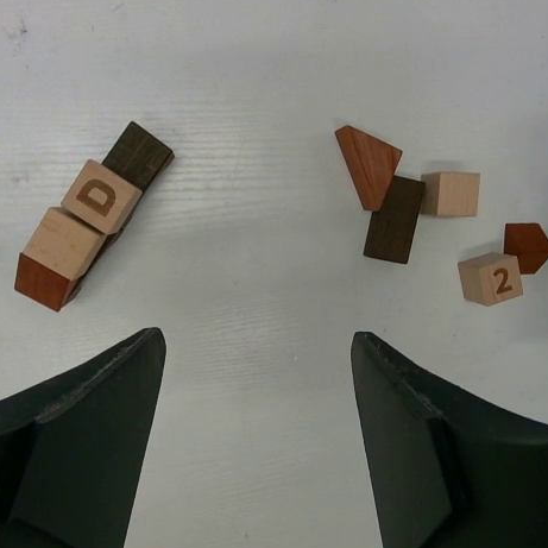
Query: Looking from the camera, should the label 'the numbered cube seen at column 491, row 279 is on the left of the dark brown block seen at column 391, row 225' be rejected?
[1] no [2] yes
Result: [2] yes
Query: Turning the image 90 degrees counterclockwise, in which half would the dark brown block seen at column 391, row 225 land, top or bottom?
[1] top [2] bottom
Result: [1] top
Query: Reading the photo row by row from the top, which of the red-brown block seen at column 372, row 159 or the numbered cube seen at column 491, row 279 would you reach first?
[1] the numbered cube [2] the red-brown block
Result: [2] the red-brown block
Query: Split the photo with one vertical cut so the red-brown block seen at column 372, row 159 and the numbered cube seen at column 491, row 279 land in different parts: is the numbered cube seen at column 491, row 279 in the right or left part?
[1] left [2] right
Result: [2] right
